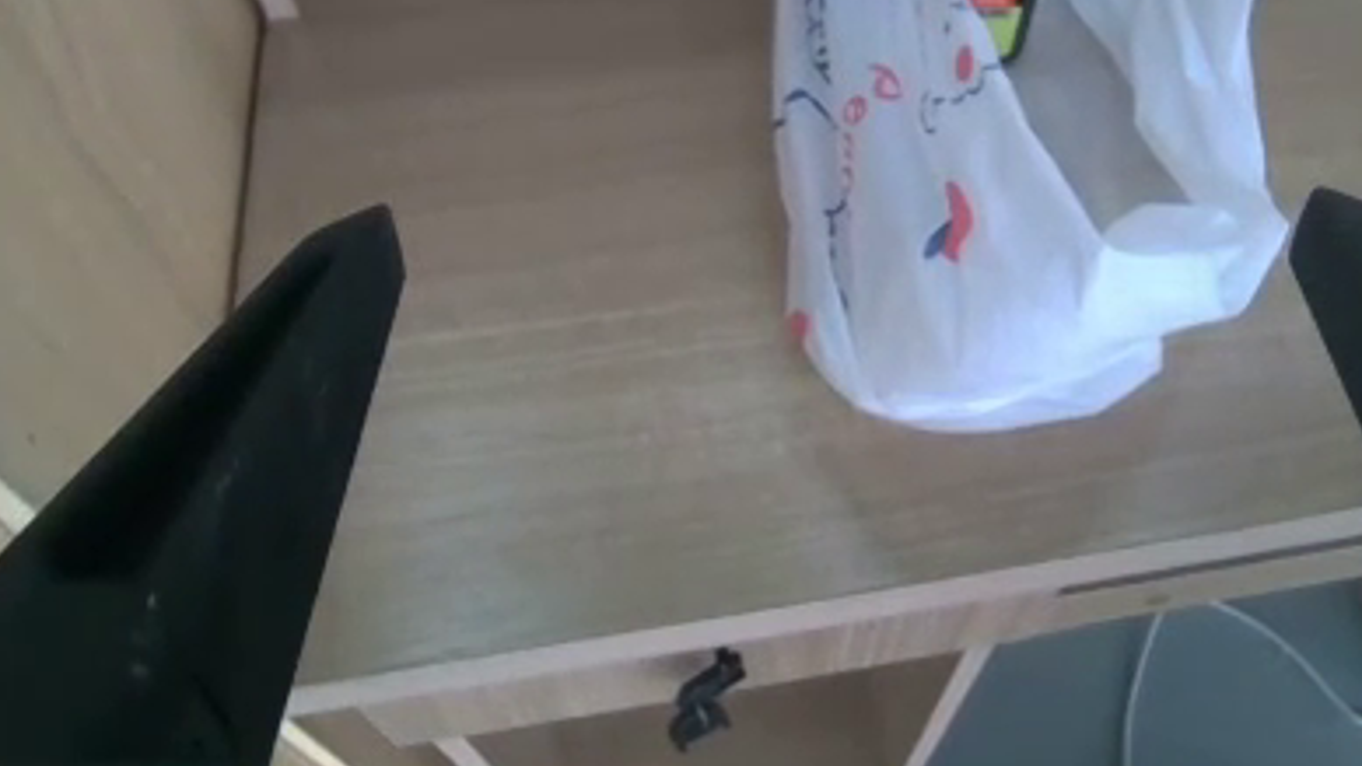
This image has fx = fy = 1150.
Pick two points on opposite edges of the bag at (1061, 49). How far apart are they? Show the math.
Real size ≈ 19.9 cm
Edges: (777, 72), (1244, 35)
Apparent size = √((1244 − 777)² + (72 − 35)²) = 468 px
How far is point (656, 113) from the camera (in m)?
0.517
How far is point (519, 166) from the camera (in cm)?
50.2
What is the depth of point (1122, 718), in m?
1.023
